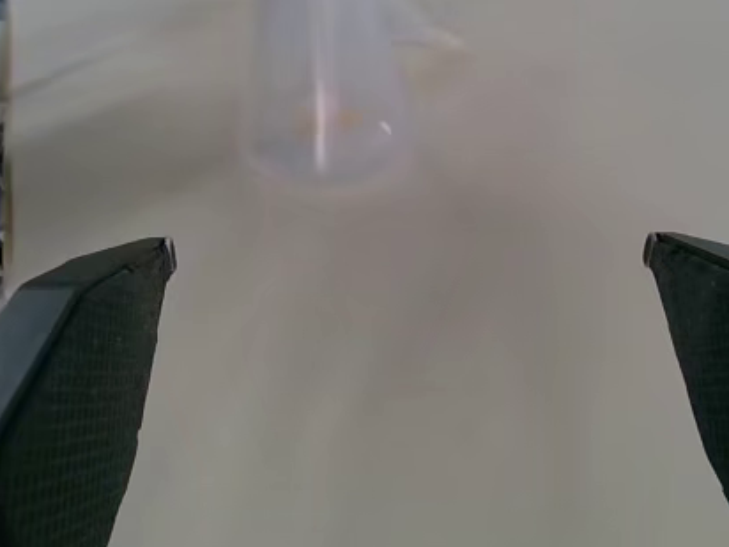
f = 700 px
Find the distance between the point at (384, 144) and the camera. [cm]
32.6 cm
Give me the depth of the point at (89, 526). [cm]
7.4 cm
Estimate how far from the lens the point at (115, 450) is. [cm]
8.1 cm
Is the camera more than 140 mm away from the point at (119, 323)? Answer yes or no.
No
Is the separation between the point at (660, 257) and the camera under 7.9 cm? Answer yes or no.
No
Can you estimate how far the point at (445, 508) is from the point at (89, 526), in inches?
5.5 in
